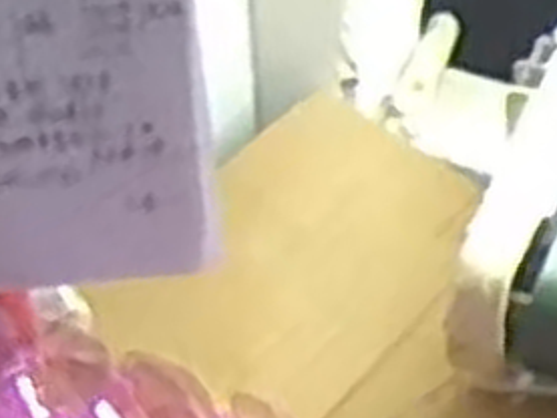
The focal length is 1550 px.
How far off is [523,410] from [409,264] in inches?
7.36

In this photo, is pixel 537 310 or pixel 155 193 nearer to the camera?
pixel 155 193

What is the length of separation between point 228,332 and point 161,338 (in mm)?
53

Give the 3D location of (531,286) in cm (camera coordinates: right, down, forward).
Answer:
(15.2, 4.7, 92.0)

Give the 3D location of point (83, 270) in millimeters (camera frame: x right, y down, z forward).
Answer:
(-94, 30, 765)

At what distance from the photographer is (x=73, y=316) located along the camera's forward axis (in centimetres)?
83.6

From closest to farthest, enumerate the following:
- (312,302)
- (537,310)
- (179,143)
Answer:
(179,143), (537,310), (312,302)

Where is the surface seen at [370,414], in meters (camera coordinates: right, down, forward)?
(0.055, 0.124, 0.929)

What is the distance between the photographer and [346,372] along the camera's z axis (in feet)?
3.356

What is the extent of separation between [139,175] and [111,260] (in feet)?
0.161

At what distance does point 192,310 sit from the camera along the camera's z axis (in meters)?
0.968

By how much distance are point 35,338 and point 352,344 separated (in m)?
0.308

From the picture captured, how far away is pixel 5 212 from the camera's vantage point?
2.423 ft

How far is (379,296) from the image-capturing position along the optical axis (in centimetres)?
107.7

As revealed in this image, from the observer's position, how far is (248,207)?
1.048 metres

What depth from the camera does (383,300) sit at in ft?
3.536

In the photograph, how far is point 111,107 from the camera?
0.710m

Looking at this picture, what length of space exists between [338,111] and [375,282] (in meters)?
0.138

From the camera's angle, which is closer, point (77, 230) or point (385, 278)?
point (77, 230)

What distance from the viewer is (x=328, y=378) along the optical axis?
3.313 feet

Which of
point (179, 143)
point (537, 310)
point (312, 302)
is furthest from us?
point (312, 302)

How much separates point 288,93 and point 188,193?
17.61 inches

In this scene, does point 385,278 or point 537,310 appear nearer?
point 537,310
